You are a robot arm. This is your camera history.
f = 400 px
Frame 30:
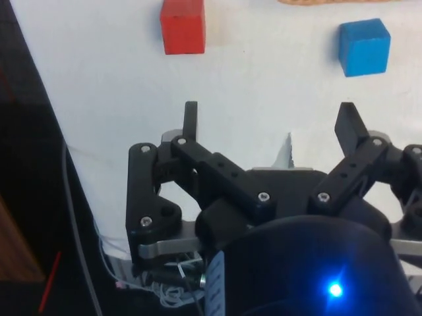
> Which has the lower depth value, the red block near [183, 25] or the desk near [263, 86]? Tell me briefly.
Going with the red block.
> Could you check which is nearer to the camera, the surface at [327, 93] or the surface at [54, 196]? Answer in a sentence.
The surface at [327, 93] is closer to the camera.
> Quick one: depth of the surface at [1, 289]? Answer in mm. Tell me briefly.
Approximately 1038 millimetres.
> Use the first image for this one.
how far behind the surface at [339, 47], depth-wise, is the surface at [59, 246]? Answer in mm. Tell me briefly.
Around 611 millimetres, I think.
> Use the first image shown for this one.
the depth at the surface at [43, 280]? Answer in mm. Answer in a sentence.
The depth is 1052 millimetres.
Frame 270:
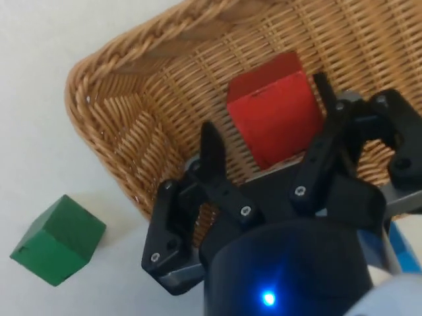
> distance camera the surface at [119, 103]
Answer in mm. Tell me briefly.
Close to 275 millimetres.
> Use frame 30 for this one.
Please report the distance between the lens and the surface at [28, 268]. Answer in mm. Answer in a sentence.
The depth is 1018 millimetres.
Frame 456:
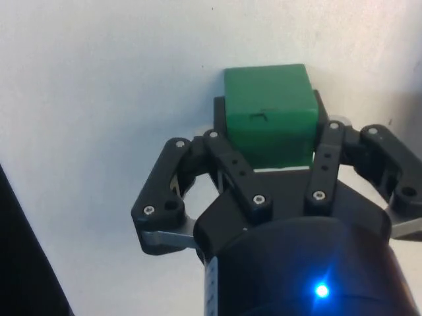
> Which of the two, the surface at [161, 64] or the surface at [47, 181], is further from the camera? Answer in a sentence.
The surface at [47, 181] is deeper.
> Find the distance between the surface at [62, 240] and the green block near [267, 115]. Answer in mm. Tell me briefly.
About 266 millimetres, straight-line.
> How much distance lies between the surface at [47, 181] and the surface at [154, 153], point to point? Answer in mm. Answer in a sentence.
It's about 97 millimetres.
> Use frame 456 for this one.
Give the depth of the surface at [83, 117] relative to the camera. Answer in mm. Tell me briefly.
Estimated at 284 millimetres.
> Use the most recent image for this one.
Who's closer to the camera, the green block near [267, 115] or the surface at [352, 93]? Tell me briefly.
Closer: the green block near [267, 115]
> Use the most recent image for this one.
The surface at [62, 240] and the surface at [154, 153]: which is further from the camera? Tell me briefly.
Probably the surface at [62, 240].
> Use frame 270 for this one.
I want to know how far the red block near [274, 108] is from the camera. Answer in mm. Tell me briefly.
Looks like 238 millimetres.
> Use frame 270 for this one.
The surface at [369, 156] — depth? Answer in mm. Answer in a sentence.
It's about 306 millimetres away.
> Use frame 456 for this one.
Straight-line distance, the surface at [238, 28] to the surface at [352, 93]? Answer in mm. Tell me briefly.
approx 88 millimetres
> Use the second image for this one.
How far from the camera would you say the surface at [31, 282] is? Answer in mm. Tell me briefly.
Close to 432 millimetres.
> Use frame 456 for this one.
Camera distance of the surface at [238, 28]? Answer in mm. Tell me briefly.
Depth: 235 millimetres.
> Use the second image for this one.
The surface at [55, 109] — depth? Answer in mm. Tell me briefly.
Roughly 321 millimetres.
